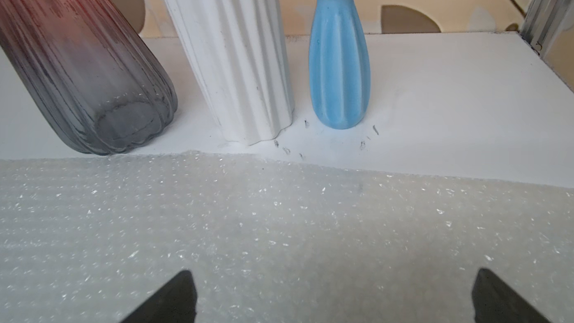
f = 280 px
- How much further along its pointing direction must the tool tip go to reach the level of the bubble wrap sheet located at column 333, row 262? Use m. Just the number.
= 0.072
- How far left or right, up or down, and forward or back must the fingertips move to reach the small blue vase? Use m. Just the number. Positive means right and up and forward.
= [+0.007, +0.042, +0.173]
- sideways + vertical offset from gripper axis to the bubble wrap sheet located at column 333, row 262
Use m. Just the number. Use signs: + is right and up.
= [+0.002, -0.075]
